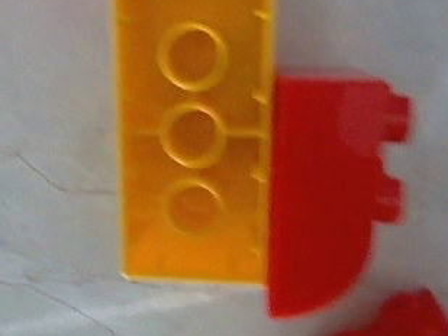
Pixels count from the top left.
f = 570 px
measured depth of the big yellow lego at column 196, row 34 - 11 centimeters.
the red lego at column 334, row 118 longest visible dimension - 4 centimeters.
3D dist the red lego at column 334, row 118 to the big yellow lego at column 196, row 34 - 3 centimeters.
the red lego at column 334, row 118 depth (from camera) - 10 centimeters.
